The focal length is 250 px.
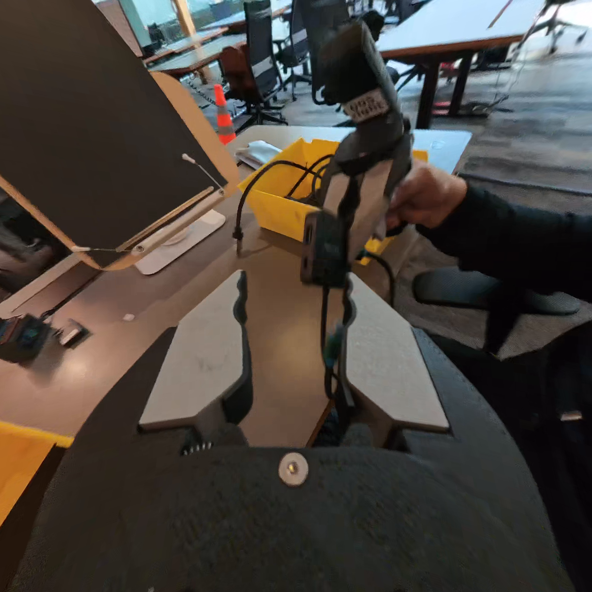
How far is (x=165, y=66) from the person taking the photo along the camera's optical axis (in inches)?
97.94

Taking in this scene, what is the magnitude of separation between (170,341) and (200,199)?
48.8 centimetres

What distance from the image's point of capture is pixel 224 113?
5.910ft

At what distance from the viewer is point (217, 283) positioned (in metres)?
0.48

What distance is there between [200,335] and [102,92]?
1.832 feet

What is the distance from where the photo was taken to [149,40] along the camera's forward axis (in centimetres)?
488.5

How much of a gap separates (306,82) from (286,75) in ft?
1.05

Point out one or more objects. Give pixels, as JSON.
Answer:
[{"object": "green plug", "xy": [333, 349]}]

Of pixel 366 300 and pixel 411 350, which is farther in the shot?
pixel 366 300

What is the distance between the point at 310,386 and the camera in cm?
32.9

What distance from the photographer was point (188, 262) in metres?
0.54

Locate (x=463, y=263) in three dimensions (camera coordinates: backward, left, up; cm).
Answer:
(-35.7, -24.1, 4.7)

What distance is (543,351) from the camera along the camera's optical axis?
0.32 metres

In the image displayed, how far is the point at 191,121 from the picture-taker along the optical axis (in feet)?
1.59

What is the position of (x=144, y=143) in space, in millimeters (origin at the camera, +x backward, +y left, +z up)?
(-444, 272, 273)

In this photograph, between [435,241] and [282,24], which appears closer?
[435,241]

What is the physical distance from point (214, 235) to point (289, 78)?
409.3 centimetres

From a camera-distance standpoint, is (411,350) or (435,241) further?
(435,241)
